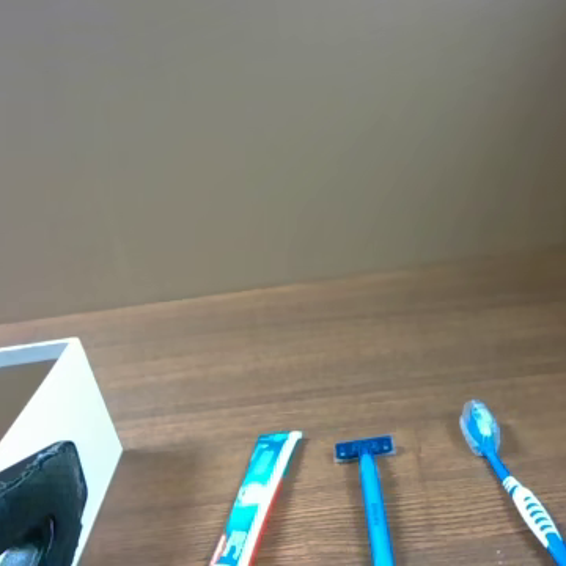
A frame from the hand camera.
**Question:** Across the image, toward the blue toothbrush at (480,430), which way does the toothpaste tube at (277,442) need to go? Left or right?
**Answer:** Right.

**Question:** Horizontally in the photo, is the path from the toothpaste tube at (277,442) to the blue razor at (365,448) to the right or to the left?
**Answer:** Right.

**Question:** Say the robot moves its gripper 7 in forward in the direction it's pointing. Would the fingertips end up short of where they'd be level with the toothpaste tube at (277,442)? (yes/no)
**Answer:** Yes.

